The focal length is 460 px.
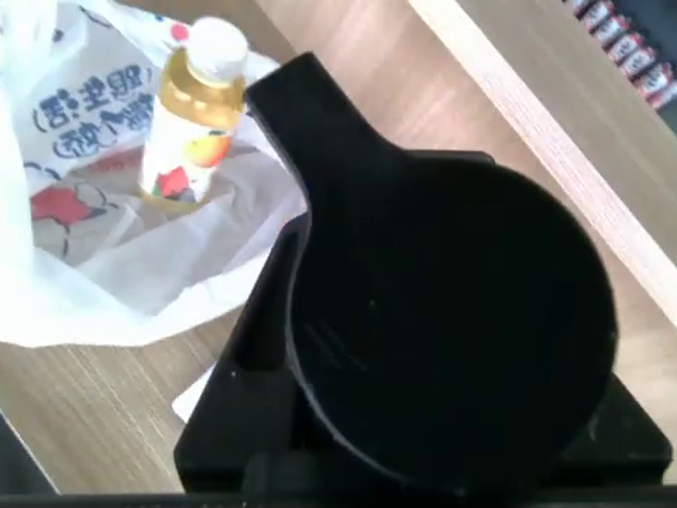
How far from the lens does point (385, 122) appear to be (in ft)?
1.732

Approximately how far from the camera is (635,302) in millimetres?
413

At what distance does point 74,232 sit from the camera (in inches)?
15.22

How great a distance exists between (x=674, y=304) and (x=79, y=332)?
1.165 feet

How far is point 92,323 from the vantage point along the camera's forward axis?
0.277m

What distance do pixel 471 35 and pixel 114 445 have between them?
0.364 m

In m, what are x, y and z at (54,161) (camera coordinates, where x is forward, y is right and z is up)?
(0.380, -0.235, 0.077)

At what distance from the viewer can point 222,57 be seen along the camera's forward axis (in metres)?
0.308

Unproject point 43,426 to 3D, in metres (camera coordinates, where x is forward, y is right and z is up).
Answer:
(0.313, -0.201, -0.118)

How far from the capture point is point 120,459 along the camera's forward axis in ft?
1.072

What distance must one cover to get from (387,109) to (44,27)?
1.089ft

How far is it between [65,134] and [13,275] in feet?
0.526

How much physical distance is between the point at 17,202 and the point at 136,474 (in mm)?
202

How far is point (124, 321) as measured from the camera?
11.34 inches

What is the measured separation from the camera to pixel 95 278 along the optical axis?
1.219 ft

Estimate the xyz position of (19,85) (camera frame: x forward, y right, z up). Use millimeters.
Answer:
(324, -226, 119)

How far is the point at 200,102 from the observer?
325mm
